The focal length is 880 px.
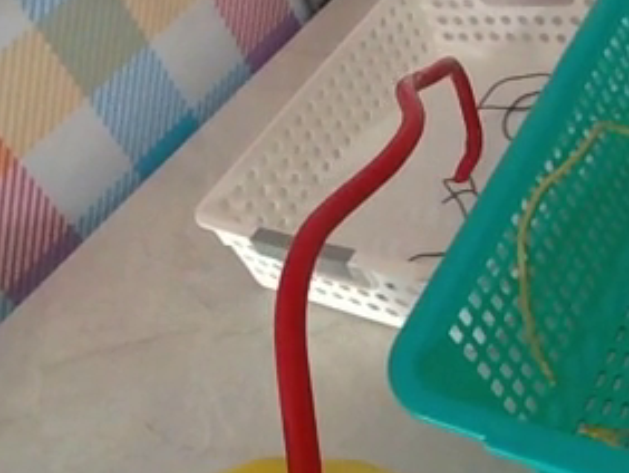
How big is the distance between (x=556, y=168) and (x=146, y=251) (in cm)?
37.7

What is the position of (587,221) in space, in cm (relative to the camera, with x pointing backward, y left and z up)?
(-49.4, -15.3, 0.9)

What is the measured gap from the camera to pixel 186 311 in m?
0.654

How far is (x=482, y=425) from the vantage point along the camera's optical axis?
13.98 inches

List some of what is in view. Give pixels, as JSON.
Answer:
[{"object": "red wire", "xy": [295, 311]}]

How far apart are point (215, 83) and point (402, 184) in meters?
0.346

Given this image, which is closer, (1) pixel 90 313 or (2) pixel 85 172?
(1) pixel 90 313

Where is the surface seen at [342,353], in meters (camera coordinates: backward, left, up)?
(-0.560, -0.017, -0.073)

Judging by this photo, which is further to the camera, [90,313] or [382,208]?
[90,313]

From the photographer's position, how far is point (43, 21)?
0.771m

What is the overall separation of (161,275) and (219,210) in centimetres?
12.6

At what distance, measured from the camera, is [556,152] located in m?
0.476

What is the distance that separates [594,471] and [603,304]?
18.6 centimetres

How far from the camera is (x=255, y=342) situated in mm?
601

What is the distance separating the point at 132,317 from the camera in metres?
0.678

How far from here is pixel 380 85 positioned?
0.698 meters

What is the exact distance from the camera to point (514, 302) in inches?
17.66

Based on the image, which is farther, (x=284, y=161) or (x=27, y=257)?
(x=27, y=257)
